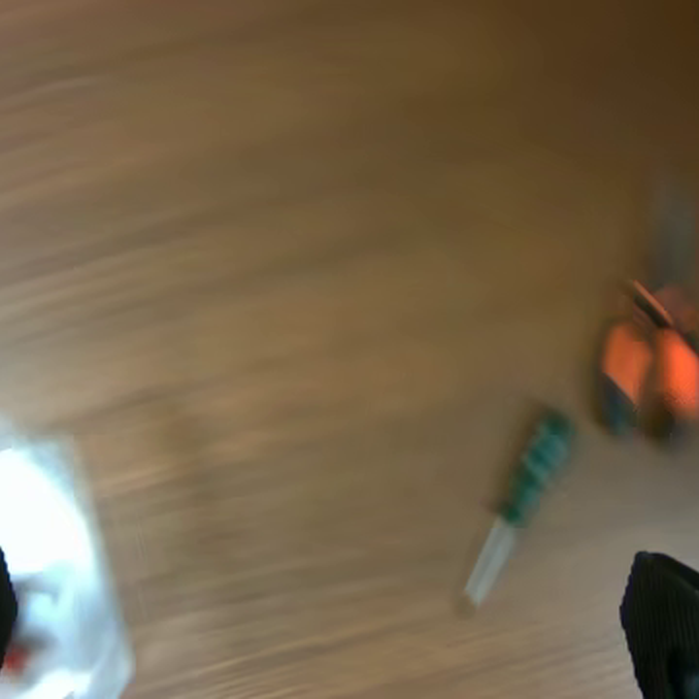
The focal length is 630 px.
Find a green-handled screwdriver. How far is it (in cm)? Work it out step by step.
Pixel: (544, 457)
Opposite edges: (471, 603), (564, 417)
Apparent size = √((564 − 471)² + (603 − 417)²) = 208 px
Physical size ≈ 12.9 cm
Distance = focal length × physical size ÷ apparent size = 630 × 12.9 ÷ 208 = 39.1 cm
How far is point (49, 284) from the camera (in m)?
0.424
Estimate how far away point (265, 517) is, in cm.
39.7
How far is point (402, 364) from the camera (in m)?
0.407
